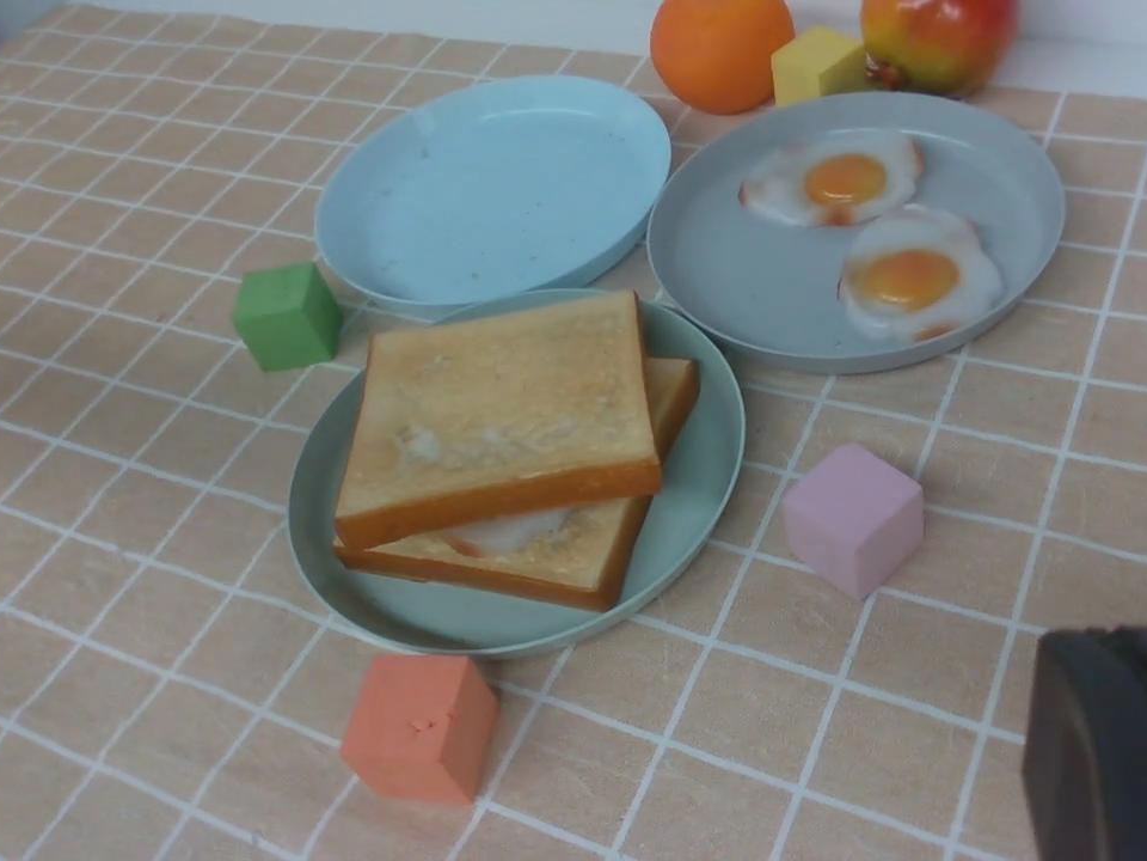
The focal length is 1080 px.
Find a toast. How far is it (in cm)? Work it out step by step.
Pixel: (502, 420)
Edges: (351, 444), (645, 391)
Size in pixels = √((645 - 351)² + (444 - 391)²) = 299 px
True size ≈ 11.4 cm
Depth = focal length · true size / size in pixels = 1080 · 11.4 / 299 = 41.2 cm
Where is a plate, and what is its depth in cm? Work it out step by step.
Pixel: (746, 270)
Edges: (649, 254), (1065, 212)
Size in pixels = √((1065 - 649)² + (254 - 212)²) = 418 px
True size ≈ 18.4 cm
Depth = focal length · true size / size in pixels = 1080 · 18.4 / 418 = 47.5 cm
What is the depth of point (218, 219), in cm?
61.8
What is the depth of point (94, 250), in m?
0.619
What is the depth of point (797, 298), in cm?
48.7
